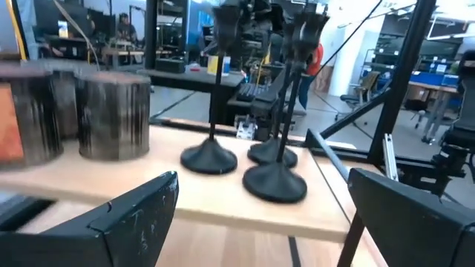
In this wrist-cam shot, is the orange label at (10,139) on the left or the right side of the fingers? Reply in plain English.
It's left for the orange label at (10,139).
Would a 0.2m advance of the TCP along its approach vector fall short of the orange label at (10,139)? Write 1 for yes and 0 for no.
0
